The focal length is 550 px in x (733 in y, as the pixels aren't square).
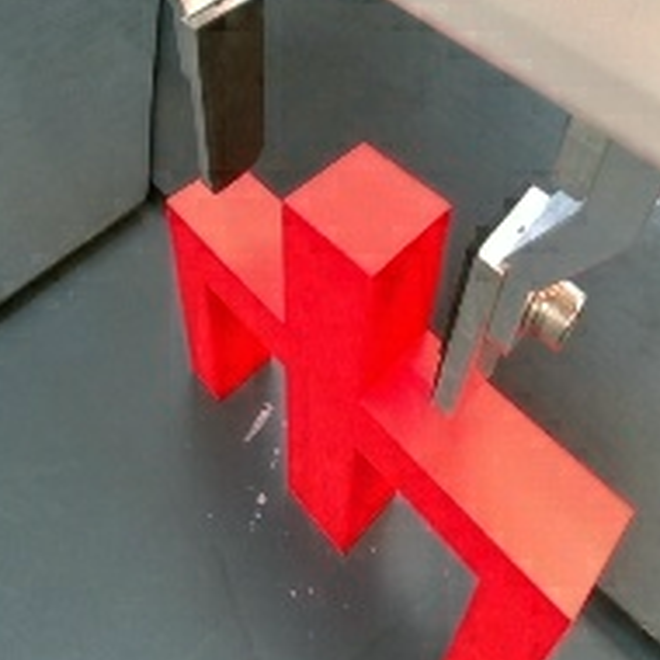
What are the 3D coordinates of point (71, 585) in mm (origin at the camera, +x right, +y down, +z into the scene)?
(-91, 68, 183)

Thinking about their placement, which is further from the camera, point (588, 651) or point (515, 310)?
point (588, 651)

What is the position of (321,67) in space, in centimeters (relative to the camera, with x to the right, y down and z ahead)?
(-0.4, -8.9, 25.2)

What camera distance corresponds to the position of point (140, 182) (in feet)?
0.955

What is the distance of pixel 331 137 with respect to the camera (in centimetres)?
24.8

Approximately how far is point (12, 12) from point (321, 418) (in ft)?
0.716

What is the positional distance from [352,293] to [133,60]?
0.719 ft

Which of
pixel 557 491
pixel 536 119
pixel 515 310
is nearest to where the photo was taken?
pixel 515 310

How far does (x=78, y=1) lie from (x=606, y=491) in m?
0.286

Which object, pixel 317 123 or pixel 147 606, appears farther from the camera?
pixel 317 123

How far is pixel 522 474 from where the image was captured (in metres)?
0.138

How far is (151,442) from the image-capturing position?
0.217 m

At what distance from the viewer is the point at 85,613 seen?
0.586 feet

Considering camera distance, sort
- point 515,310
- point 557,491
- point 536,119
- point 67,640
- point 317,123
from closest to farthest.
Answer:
point 515,310
point 557,491
point 67,640
point 536,119
point 317,123

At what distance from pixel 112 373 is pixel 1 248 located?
0.073 metres

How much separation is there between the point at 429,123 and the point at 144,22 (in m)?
0.169

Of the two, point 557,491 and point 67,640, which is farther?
point 67,640

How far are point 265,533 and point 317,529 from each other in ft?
0.064

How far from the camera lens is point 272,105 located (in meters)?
0.264

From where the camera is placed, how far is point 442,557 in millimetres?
199

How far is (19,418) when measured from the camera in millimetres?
219

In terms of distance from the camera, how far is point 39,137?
0.259m

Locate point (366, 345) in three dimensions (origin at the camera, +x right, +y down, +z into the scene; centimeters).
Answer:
(0.9, 0.3, 13.8)
